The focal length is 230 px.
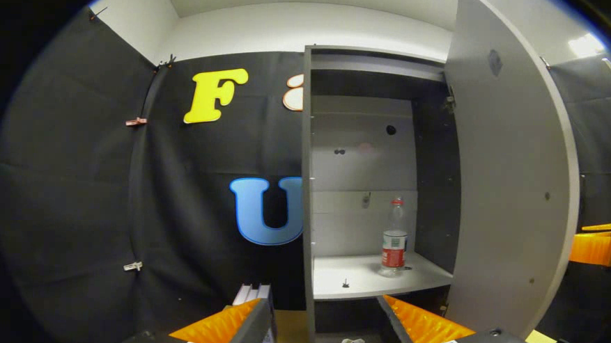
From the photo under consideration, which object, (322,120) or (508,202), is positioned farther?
(322,120)

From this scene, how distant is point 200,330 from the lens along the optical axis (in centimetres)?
8.5

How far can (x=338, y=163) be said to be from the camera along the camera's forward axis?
0.708m

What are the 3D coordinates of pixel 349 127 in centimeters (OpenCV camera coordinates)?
(14.3, -16.8, 71.9)

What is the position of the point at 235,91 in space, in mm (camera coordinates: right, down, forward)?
(-317, -417, 921)

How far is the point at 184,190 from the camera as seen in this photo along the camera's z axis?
0.835 metres

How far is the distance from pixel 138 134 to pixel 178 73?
0.401 metres

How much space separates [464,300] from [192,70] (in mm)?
1426

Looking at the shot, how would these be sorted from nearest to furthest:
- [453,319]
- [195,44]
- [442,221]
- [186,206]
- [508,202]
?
1. [508,202]
2. [453,319]
3. [442,221]
4. [186,206]
5. [195,44]

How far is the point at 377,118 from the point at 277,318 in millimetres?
945

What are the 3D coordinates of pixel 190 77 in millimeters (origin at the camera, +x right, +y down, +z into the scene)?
(-571, -542, 910)

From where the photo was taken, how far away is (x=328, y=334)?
45.0 cm

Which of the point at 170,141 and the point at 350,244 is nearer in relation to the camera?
the point at 350,244

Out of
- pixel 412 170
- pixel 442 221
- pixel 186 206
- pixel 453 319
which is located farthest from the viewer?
pixel 186 206

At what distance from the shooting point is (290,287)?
803 mm

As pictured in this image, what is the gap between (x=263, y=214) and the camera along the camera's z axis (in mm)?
838

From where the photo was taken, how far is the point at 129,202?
73.9 centimetres

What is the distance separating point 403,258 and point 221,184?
2.355 feet

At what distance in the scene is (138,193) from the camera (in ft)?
2.571

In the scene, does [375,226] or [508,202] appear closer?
[508,202]

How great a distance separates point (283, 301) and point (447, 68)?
3.639ft

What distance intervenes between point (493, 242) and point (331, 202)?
0.482 metres

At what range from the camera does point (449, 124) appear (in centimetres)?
47.1
